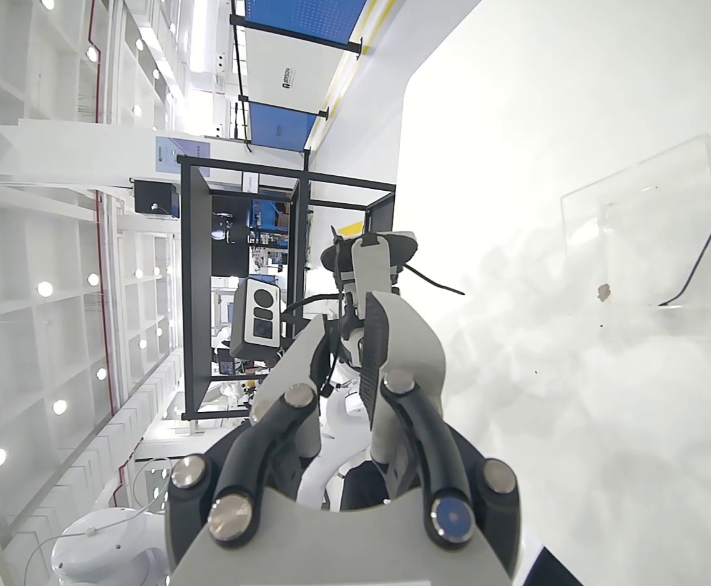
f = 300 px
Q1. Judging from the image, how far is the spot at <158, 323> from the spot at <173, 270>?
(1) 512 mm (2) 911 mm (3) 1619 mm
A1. 2

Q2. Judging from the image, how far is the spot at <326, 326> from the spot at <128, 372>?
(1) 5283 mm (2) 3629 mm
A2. 1

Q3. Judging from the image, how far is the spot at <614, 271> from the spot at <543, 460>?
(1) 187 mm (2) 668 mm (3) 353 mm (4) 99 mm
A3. 1

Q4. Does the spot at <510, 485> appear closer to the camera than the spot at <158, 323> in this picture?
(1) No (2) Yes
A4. 2

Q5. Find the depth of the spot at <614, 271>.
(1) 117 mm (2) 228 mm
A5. 2

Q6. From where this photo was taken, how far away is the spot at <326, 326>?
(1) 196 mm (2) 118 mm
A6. 2

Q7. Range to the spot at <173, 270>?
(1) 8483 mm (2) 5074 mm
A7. 2

